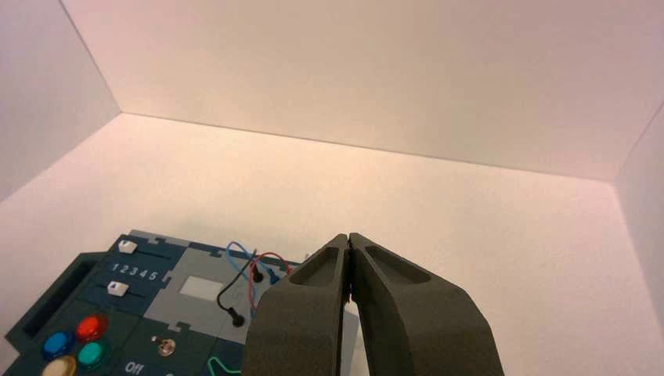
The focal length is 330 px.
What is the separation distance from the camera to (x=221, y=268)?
0.423 meters

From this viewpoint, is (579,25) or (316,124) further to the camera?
(316,124)

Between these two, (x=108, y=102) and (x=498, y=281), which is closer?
(x=498, y=281)

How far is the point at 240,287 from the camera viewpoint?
40.0 cm

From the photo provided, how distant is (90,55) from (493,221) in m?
0.951

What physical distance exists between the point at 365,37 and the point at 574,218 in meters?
0.461

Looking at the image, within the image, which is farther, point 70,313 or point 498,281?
point 498,281

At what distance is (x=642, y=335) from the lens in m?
0.413

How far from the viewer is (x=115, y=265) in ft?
1.427

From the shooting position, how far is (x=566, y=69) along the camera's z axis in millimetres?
506

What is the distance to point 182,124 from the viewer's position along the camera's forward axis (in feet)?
2.738

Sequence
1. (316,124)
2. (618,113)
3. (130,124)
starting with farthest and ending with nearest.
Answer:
(130,124)
(316,124)
(618,113)

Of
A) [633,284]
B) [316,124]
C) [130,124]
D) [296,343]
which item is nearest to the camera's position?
[296,343]

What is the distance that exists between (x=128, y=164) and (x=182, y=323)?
1.649 ft

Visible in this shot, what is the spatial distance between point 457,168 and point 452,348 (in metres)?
0.629

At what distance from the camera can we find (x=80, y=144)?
80.3cm

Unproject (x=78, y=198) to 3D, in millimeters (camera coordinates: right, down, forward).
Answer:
(-509, 26, 668)

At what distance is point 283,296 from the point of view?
8.2cm

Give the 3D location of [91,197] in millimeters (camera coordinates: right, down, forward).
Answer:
(-483, 22, 667)

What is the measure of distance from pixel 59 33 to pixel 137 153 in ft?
0.981

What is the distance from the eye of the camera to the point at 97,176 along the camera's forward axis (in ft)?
2.335

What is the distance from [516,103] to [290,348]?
61.6 cm

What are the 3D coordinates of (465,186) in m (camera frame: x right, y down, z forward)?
(0.250, 0.000, 0.614)
